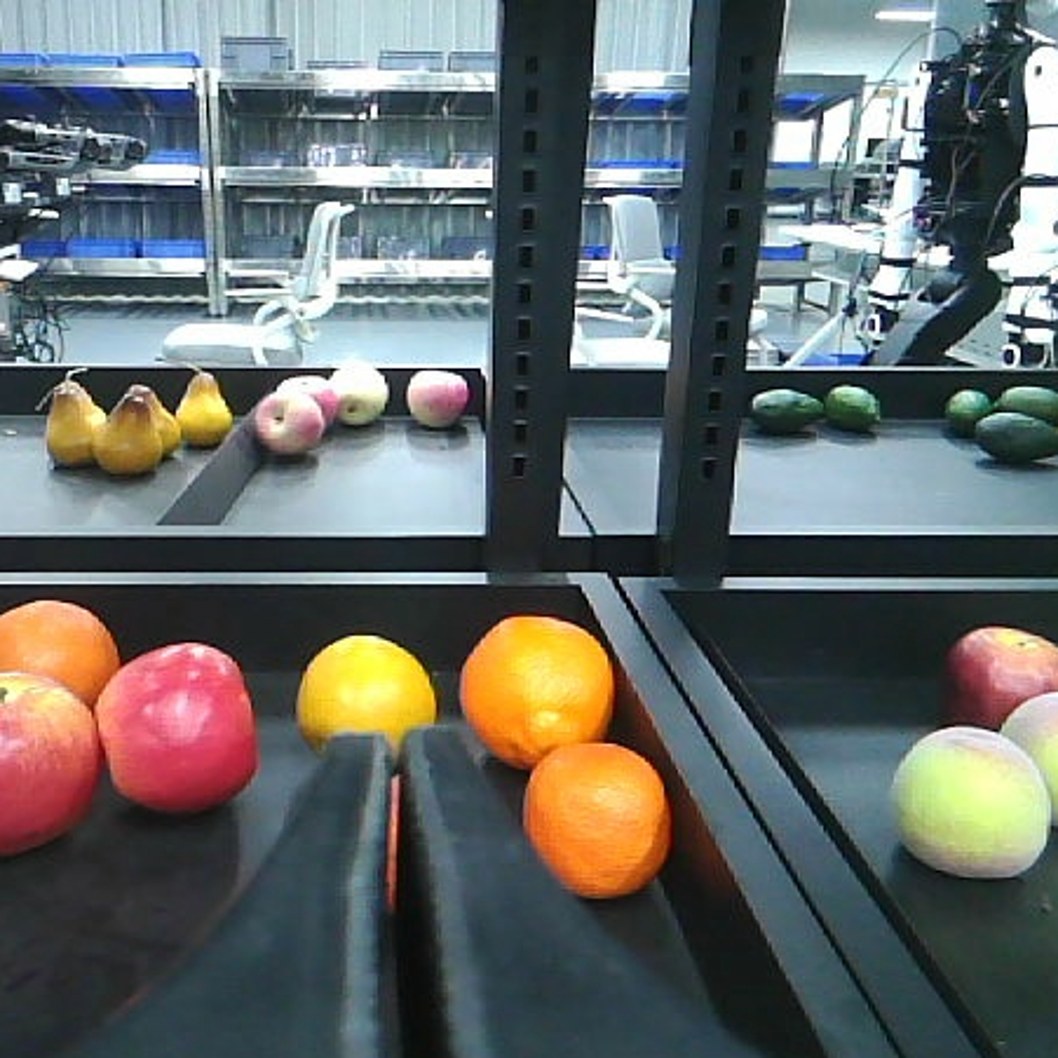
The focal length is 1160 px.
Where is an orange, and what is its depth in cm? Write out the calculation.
Position in the image: (597, 819)
Opposite edges: (597, 744), (597, 897)
Size in the image = 897 - 744 = 153 px
Actual size ~ 7.2 cm
Depth = focal length * actual size / size in the image = 1160 * 7.2 / 153 = 54.6 cm
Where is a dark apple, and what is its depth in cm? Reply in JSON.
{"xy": [998, 667], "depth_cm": 73.7}
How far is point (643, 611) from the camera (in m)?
0.775
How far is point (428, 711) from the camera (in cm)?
68.3
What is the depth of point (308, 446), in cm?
136.6
